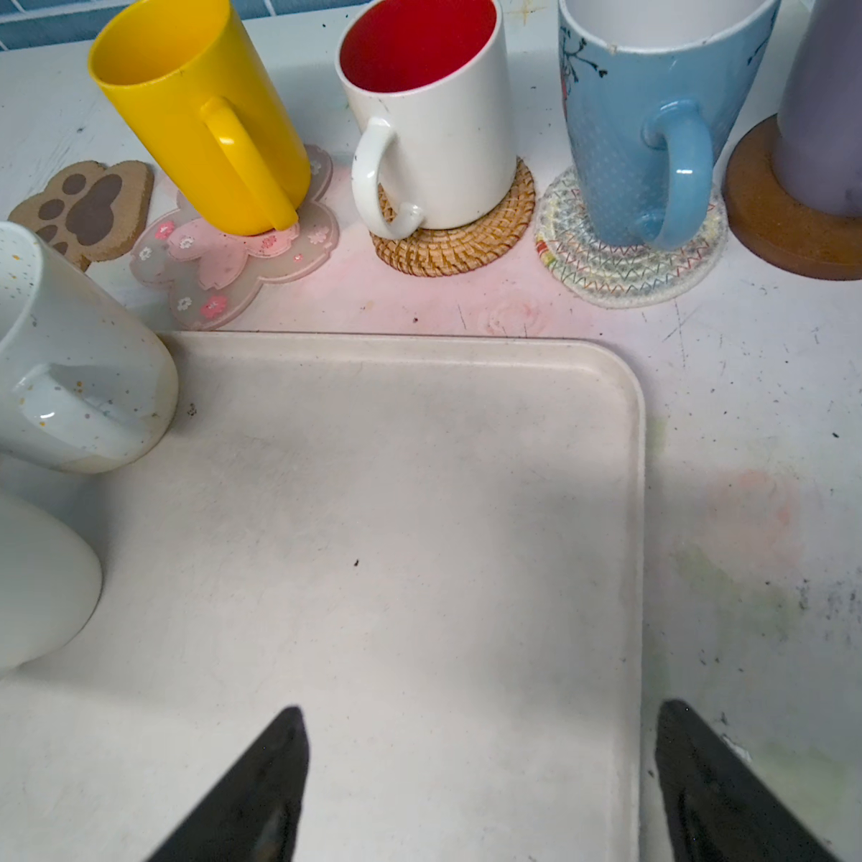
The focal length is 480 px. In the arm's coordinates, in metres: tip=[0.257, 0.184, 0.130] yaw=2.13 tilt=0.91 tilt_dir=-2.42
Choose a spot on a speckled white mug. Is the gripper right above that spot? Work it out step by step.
Speckled white mug: at (14, 350)
Where the gripper would land: (529, 705)
Offset right in the image ~ -0.197 m
Offset up in the image ~ 0.120 m
Image right, in the arm's axes = (cos(yaw), sin(yaw)) = (cos(2.13), sin(2.13)) = (-0.531, 0.848)
Image up, in the arm's axes = (-sin(yaw), cos(yaw)) = (-0.848, -0.531)
Move = offset right * image right + offset up * image up = -0.197 * (-0.531, 0.848) + 0.120 * (-0.848, -0.531) = (0.003, -0.231) m
New position = tip + move = (0.257, 0.184) + (0.003, -0.231) = (0.260, -0.047) m
Distance to move = sqrt(0.003**2 + (-0.231)**2) = 0.231 m
Lined up (within 0.02 m)? 0.231 >= 0.02, so no
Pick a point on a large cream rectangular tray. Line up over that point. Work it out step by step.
Large cream rectangular tray: at (409, 524)
Where the gripper would land: (529, 705)
Offset right in the image ~ -0.056 m
Offset up in the image ~ 0.073 m
Image right, in the arm's axes = (cos(yaw), sin(yaw)) = (cos(2.13), sin(2.13)) = (-0.531, 0.848)
Image up, in the arm's axes = (-sin(yaw), cos(yaw)) = (-0.848, -0.531)
Move = offset right * image right + offset up * image up = -0.056 * (-0.531, 0.848) + 0.073 * (-0.848, -0.531) = (-0.032, -0.086) m
New position = tip + move = (0.257, 0.184) + (-0.032, -0.086) = (0.225, 0.098) m
Distance to move = sqrt((-0.032)**2 + (-0.086)**2) = 0.092 m
Lined up already (within 0.02 m)? 0.092 >= 0.02, so no
